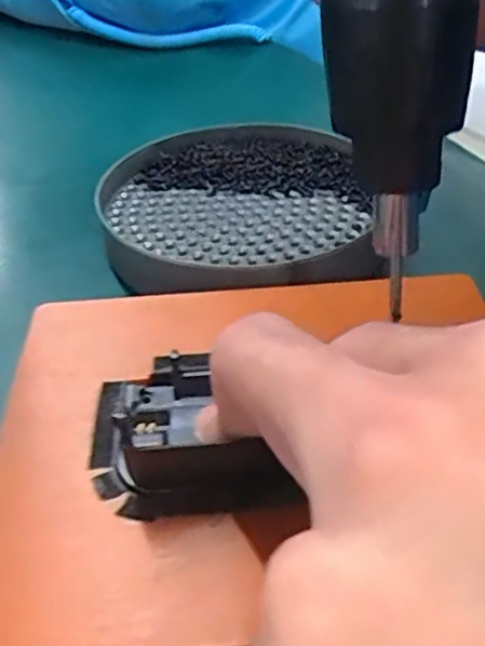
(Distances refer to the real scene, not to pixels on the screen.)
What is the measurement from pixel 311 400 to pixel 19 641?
0.256 feet

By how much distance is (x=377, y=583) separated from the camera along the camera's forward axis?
7.1cm

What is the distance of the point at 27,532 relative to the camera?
0.504 feet

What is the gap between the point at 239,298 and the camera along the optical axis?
213mm

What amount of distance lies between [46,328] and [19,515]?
0.066m

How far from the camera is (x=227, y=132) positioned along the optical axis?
1.015 ft

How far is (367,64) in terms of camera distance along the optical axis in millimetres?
142

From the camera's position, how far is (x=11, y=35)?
20.80 inches

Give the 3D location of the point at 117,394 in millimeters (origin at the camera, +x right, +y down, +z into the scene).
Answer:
(-33, 19, 183)

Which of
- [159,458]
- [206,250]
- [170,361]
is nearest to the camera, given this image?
[159,458]

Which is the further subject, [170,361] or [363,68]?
[170,361]

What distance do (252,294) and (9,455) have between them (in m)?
0.084

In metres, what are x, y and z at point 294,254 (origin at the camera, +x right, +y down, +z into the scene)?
(0.019, -0.025, 0.244)

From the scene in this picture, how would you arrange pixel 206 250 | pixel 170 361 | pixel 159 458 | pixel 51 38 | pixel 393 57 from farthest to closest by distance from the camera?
pixel 51 38 > pixel 206 250 > pixel 170 361 > pixel 159 458 > pixel 393 57

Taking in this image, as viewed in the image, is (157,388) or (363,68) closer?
(363,68)

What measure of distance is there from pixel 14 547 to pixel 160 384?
0.178ft

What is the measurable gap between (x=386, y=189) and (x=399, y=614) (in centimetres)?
10.1

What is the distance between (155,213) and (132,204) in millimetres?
12

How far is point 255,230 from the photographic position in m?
0.257

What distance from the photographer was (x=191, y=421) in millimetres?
176

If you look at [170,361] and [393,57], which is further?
[170,361]

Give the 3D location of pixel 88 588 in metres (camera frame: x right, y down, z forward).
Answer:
(-0.031, 0.053, 0.142)

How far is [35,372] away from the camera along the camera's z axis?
19.0 cm
